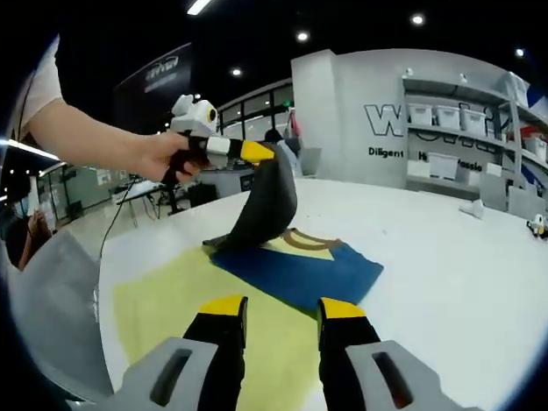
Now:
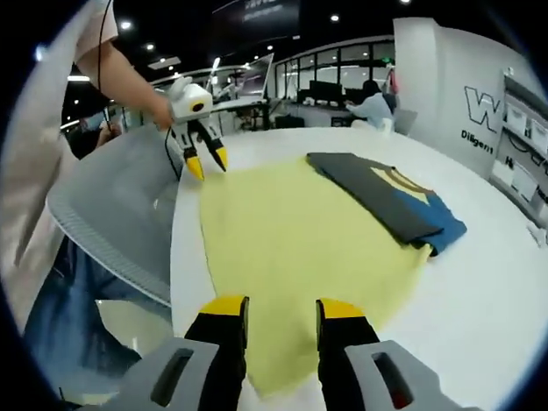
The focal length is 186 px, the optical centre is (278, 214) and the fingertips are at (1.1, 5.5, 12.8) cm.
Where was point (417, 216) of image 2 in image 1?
[329, 272]
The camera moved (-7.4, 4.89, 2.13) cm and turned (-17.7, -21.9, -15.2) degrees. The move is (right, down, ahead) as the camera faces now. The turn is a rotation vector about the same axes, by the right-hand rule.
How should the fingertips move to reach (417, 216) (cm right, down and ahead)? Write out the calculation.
In image 1: (329, 272)
Lens distortion: too large to triangulate
Depth by eye ~ 23.9 cm
Right of the camera ~ 22.4 cm
Down from the camera ~ 0.2 cm
From the fingertips = (right, down, depth) - fingertips = (22.4, 0.2, 23.9) - (1.1, 5.5, 12.8) = (21.3, -5.3, 11.1) cm
Would the fingertips close on that exact spot? no
